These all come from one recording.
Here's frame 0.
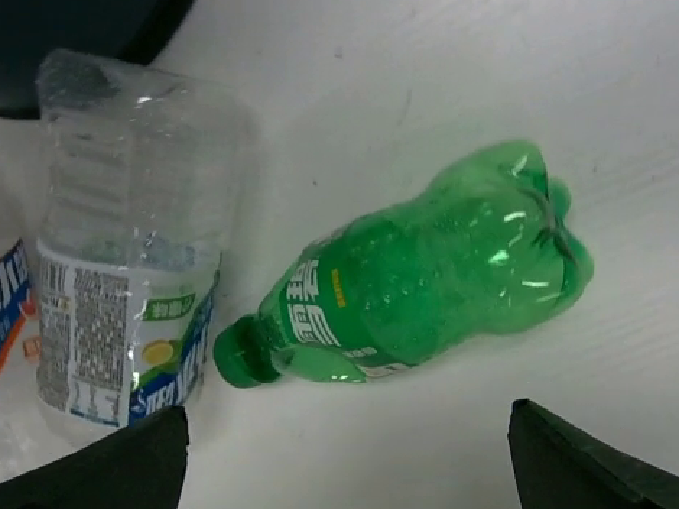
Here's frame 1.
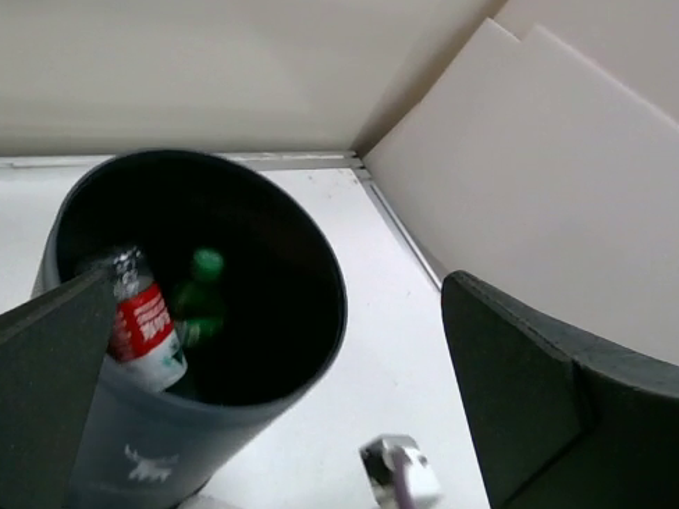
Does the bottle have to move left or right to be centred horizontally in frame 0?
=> left
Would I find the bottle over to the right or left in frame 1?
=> left
